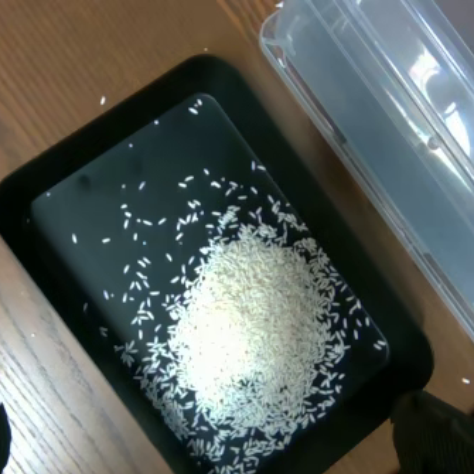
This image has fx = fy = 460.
* **width of the black tray:** 0.20 metres
* **true length of the black tray:** 0.29 metres
* **the black tray camera depth:** 0.32 metres
